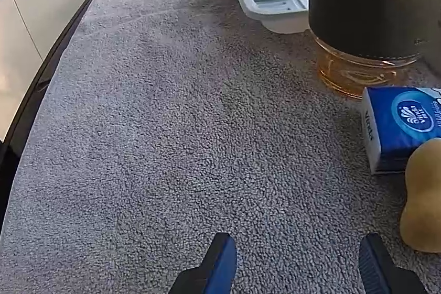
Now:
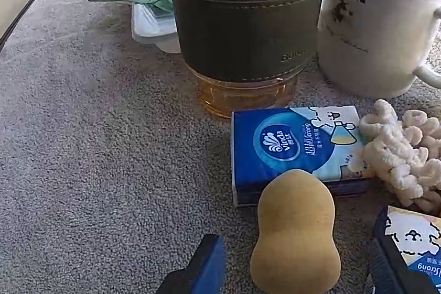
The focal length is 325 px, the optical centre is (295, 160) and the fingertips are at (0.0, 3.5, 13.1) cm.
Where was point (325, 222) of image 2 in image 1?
out of view
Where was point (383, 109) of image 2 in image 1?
out of view
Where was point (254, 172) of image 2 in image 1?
[397, 140]
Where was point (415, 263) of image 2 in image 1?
out of view
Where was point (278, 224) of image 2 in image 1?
[429, 185]
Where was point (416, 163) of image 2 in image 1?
out of view
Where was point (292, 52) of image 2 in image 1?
[423, 37]
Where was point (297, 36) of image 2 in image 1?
[426, 23]
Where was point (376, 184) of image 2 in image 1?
out of view
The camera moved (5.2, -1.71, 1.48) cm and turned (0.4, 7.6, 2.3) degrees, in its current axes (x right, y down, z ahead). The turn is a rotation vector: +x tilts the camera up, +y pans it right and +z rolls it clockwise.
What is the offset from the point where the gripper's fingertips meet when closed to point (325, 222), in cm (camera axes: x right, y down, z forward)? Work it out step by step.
Same point in image 1: out of view, so can't triangulate
Depth by eye ~ 13.7 cm
Right of the camera = (x - centre x) * depth / focal length = (325 - 295) * 13.7 / 325 = 1.3 cm
Down from the camera = (y - centre y) * depth / focal length = (222 - 160) * 13.7 / 325 = 2.6 cm
From the fingertips = (right, down, depth) - fingertips = (1.3, 2.6, 13.7) - (0.0, 3.5, 13.1) = (1.3, -0.9, 0.6) cm
Would the fingertips close on that exact spot? maybe
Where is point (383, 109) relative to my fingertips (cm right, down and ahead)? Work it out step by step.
Same point in image 1: out of view, so can't triangulate
Depth by eye ~ 17.3 cm
Right of the camera = (x - centre x) * depth / focal length = (383 - 295) * 17.3 / 325 = 4.7 cm
Down from the camera = (y - centre y) * depth / focal length = (109 - 160) * 17.3 / 325 = -2.7 cm
From the fingertips = (right, down, depth) - fingertips = (4.7, -2.7, 17.3) - (0.0, 3.5, 13.1) = (4.7, -6.2, 4.2) cm
Would the fingertips close on that exact spot? no
